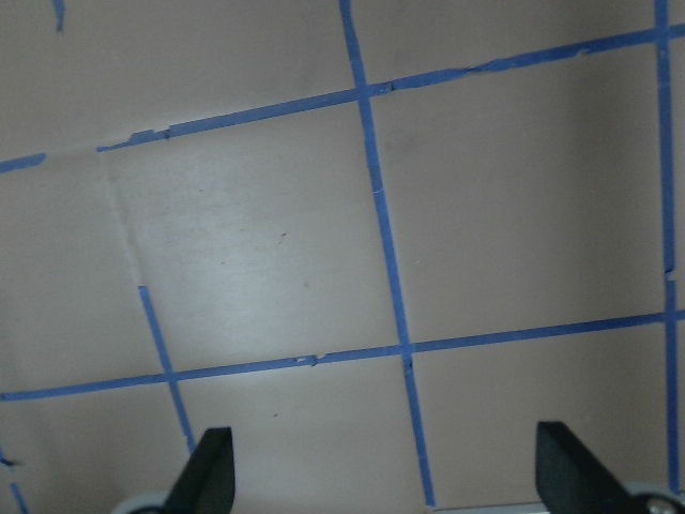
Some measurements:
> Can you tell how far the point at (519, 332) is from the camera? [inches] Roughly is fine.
Maybe 18 inches.
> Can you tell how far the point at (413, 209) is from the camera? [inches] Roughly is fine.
Maybe 17 inches.
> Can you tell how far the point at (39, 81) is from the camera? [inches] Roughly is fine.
Maybe 18 inches.
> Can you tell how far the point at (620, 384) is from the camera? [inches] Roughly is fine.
Maybe 18 inches.
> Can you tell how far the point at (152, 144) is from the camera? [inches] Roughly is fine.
Maybe 18 inches.
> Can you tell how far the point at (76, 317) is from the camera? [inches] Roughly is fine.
Maybe 20 inches.
